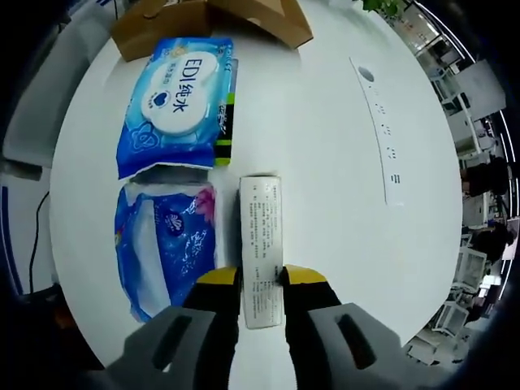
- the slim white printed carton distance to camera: 11 cm
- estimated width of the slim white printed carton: 3 cm
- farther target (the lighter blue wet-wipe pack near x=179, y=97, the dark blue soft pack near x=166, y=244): the lighter blue wet-wipe pack
